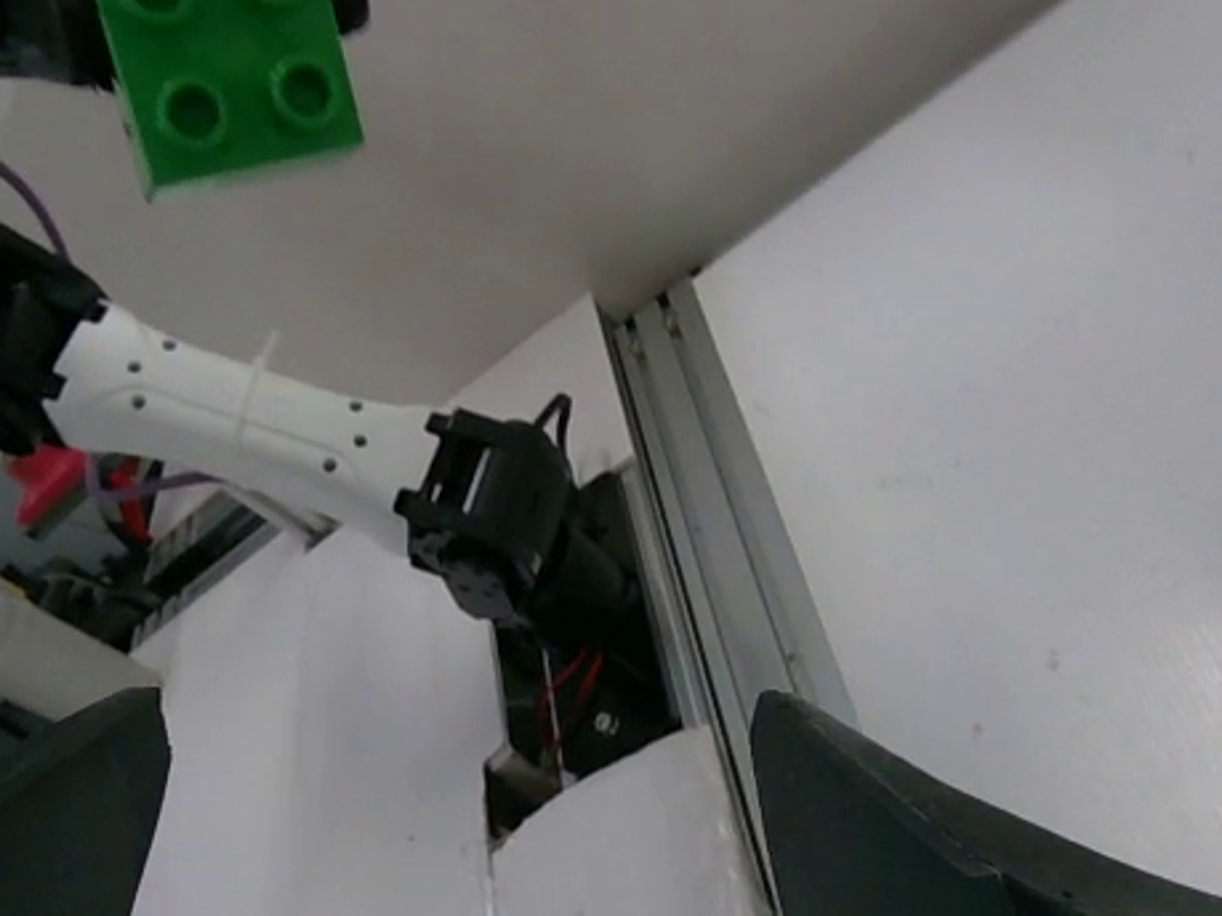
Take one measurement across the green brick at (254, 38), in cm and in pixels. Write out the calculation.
Actual size ~ 3.0 cm
Opposite edges: (118, 72), (333, 19)
Size in the image = sqrt((333 - 118)**2 + (72 - 19)**2) = 221 px
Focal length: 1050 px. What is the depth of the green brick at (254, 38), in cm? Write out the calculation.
Depth = focal length * actual size / size in the image = 1050 * 3.0 / 221 = 14.3 cm
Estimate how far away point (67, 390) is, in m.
0.505
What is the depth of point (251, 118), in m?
0.145
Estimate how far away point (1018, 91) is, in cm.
59.6
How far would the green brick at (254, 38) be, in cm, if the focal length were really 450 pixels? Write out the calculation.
Depth = focal length * actual size / size in the image = 450 * 3.0 / 221 = 6.1 cm
